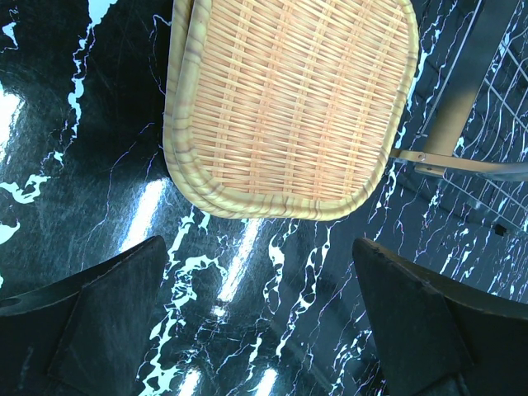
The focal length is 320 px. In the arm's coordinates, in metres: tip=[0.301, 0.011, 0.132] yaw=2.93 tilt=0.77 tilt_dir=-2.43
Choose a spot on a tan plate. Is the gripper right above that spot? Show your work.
Tan plate: pixel (292, 90)
Spot straight below the gripper: (195, 195)
Offset right in the picture ~ 0.083 m
Offset up in the picture ~ 0.074 m
Picture right, in the arm's axes = (cos(yaw), sin(yaw)) = (cos(2.93), sin(2.93)) = (-0.978, 0.210)
Picture up, in the arm's axes = (-sin(yaw), cos(yaw)) = (-0.210, -0.978)
Move = offset right * picture right + offset up * picture up = 0.083 * (-0.978, 0.210) + 0.074 * (-0.210, -0.978) = (-0.097, -0.055) m
Target = tip + move = (0.301, 0.011) + (-0.097, -0.055) = (0.204, -0.044) m
Distance to move = sqrt((-0.097)**2 + (-0.055)**2) = 0.112 m
Lined up (within 0.02 m)? 0.112 >= 0.02, so no
